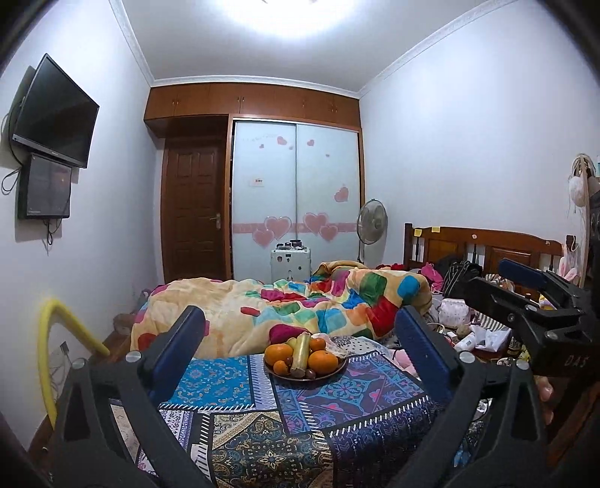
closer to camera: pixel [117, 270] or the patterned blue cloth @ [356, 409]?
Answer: the patterned blue cloth @ [356, 409]
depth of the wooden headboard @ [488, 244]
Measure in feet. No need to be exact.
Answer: 4 feet
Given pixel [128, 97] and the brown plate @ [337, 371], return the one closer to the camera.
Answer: the brown plate @ [337, 371]
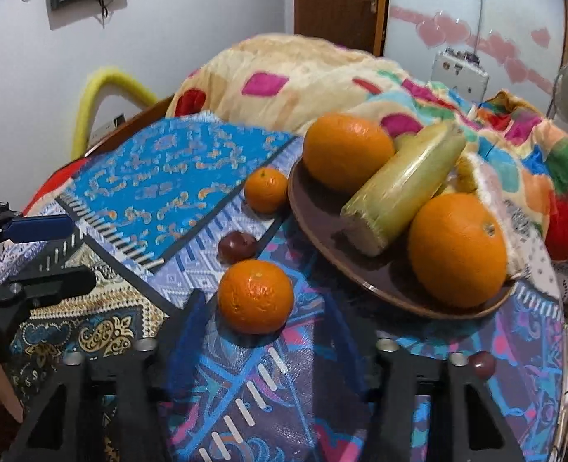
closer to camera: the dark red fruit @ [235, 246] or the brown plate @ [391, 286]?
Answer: the brown plate
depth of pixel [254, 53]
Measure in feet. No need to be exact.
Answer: 2 feet
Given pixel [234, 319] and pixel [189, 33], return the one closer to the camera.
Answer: pixel [234, 319]
